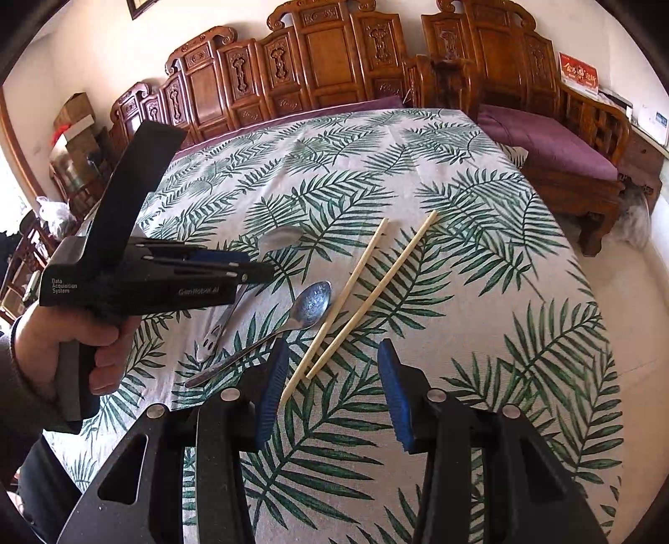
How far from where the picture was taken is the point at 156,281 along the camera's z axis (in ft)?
0.345

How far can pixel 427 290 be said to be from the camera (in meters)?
0.188

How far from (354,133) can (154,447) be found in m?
0.496

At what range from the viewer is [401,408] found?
0.252 feet

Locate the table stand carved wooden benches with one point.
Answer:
(334,54)

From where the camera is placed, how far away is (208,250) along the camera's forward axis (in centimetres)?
20.8

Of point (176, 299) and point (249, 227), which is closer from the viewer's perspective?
point (176, 299)

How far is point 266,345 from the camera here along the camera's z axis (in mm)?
186

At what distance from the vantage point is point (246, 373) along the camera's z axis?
9.1cm

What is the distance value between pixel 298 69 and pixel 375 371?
131.1 cm

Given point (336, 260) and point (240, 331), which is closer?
point (240, 331)

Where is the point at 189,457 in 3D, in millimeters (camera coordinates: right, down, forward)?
(-105, 128, 135)

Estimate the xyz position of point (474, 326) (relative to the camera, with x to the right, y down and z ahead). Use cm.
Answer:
(10.0, 3.1, 16.1)

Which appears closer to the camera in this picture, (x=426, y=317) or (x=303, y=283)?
(x=426, y=317)

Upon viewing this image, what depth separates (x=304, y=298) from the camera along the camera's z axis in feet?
0.649

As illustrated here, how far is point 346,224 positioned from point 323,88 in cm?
109.8

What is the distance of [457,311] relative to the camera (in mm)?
171

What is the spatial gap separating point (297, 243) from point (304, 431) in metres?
0.171
